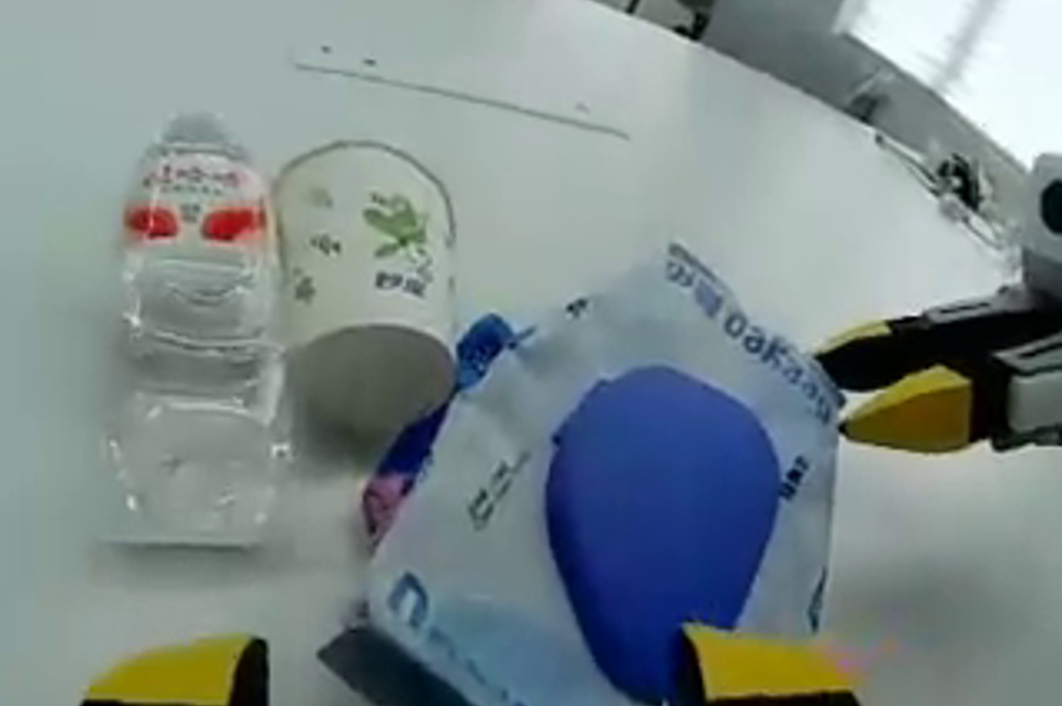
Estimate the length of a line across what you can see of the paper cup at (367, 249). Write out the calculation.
Real size ≈ 10.2 cm
Opposite edges: (358, 143), (384, 438)
Size in the image = √((384 − 358)² + (438 − 143)²) = 296 px
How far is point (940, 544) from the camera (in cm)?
30.6
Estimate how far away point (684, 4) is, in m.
2.836
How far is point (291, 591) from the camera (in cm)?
18.0
